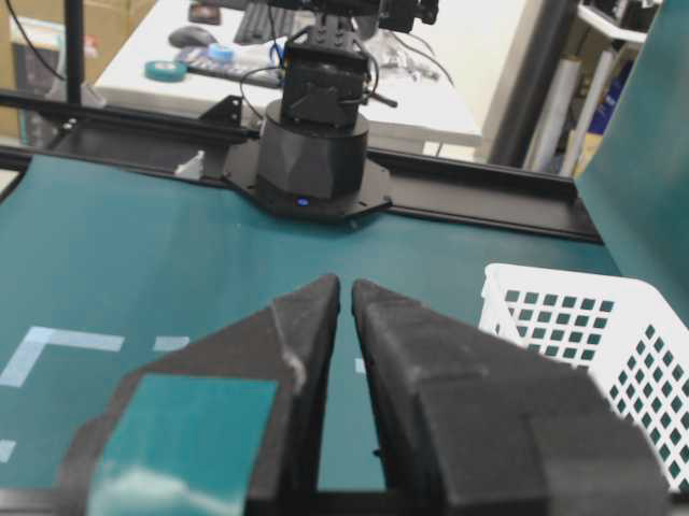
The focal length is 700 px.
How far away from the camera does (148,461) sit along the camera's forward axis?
0.078m

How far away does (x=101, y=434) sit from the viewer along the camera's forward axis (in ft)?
0.263

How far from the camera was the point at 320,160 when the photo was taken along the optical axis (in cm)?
78.9

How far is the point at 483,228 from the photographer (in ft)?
2.812

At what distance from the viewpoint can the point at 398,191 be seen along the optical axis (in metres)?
0.915

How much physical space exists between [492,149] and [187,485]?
3353mm

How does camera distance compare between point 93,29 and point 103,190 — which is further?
point 93,29

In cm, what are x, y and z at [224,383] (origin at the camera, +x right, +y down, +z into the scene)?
(-1.5, 1.4, 8.8)

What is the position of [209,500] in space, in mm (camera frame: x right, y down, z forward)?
(-15, 26, 78)

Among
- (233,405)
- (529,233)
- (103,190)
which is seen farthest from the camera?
(529,233)

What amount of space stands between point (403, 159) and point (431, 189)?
0.072 meters

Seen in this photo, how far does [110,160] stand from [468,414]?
32.46 inches

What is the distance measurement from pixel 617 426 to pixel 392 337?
0.135ft

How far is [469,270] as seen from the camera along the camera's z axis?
0.765 metres

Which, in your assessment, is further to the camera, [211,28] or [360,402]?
[211,28]

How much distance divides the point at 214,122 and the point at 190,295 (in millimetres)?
400

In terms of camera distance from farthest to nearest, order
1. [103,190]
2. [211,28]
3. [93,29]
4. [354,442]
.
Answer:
[93,29]
[211,28]
[103,190]
[354,442]

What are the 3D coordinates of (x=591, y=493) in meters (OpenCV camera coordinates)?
(0.028, 0.025, 0.077)

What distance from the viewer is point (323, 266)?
2.357ft

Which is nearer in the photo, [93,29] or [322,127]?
[322,127]

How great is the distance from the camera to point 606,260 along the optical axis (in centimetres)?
84.6

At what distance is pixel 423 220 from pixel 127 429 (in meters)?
0.784

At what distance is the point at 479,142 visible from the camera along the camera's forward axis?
4.394 ft
